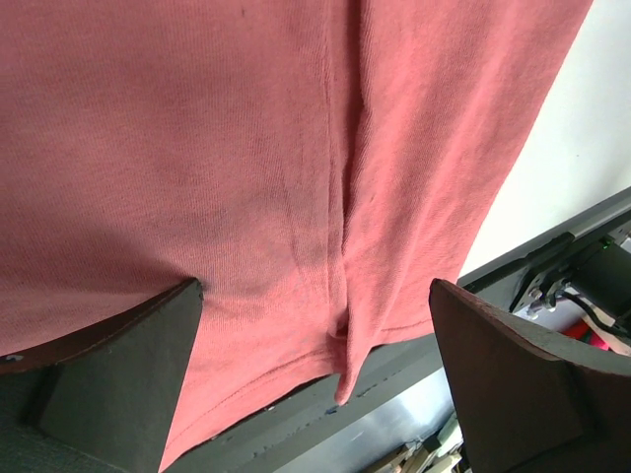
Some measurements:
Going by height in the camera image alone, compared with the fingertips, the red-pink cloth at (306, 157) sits higher.
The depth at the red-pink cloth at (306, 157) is 0.13 metres.
